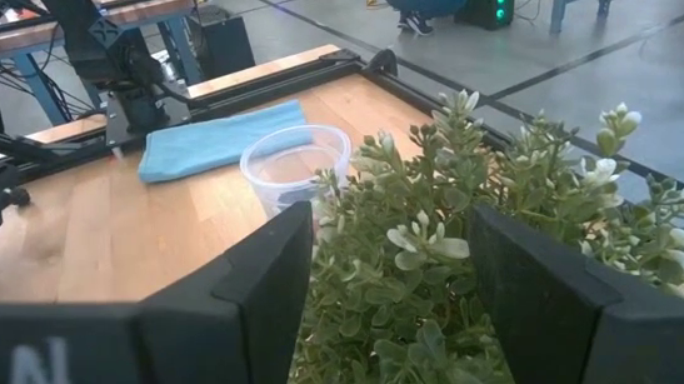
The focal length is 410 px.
Lining my fingers up with the potted plant at column 429, row 243 takes a sideways move of 0.4 in to the right.
